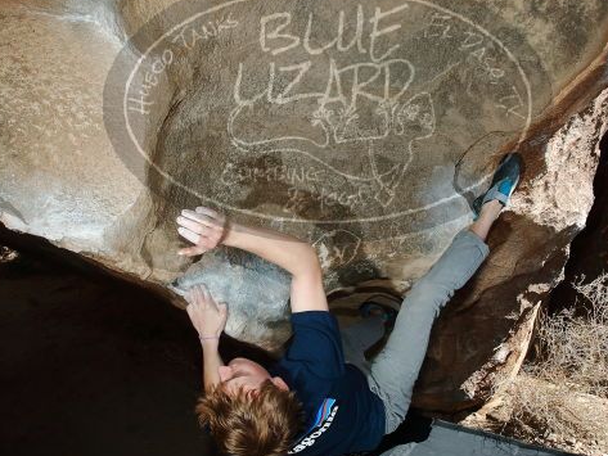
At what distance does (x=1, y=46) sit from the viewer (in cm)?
172

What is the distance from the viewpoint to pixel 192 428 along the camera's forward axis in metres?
3.65

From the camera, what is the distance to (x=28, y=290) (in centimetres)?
510

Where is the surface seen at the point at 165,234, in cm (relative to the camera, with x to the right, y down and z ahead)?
(-47, 2, 210)

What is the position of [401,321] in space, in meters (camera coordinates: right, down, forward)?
(0.34, 0.33, 2.10)

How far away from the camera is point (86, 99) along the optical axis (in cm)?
184

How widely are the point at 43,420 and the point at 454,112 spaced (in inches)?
118

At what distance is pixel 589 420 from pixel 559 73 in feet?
6.62

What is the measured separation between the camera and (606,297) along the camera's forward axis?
11.0ft

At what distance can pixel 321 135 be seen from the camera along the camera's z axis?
208cm

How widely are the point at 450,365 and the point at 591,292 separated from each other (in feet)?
3.88

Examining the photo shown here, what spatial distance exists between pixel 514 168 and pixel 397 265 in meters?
0.56

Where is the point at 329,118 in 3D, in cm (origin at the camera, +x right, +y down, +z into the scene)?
(9, -36, 204)

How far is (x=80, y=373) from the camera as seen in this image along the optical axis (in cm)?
405

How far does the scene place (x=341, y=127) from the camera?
2.06 metres

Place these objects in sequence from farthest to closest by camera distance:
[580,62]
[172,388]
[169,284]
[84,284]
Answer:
[84,284]
[172,388]
[169,284]
[580,62]

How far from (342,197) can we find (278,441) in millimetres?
902

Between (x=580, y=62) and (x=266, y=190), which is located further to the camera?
(x=266, y=190)

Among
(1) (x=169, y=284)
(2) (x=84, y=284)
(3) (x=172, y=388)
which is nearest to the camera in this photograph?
(1) (x=169, y=284)

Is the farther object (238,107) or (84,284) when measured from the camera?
(84,284)

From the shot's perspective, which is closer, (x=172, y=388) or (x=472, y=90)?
(x=472, y=90)

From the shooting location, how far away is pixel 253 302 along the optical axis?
227 cm

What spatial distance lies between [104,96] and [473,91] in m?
1.15
